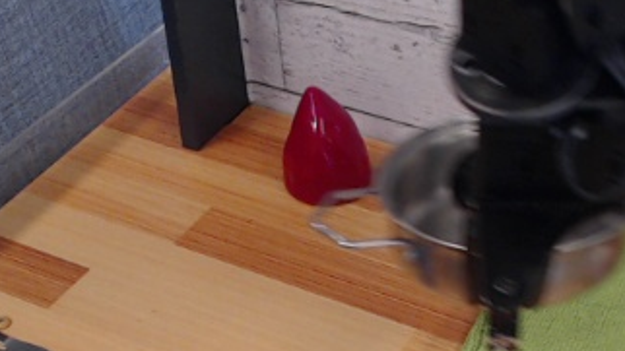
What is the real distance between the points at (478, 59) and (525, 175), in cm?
4.0
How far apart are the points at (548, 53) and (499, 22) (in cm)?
1.5
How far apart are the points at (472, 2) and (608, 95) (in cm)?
4.4
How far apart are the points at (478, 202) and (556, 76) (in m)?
0.052
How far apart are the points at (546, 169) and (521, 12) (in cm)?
6.0
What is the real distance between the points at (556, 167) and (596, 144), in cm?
1.5
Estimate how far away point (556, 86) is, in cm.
31.1
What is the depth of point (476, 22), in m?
0.303
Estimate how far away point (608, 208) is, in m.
0.348
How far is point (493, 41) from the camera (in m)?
0.303
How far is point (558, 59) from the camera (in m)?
0.304
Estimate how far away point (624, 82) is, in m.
0.313
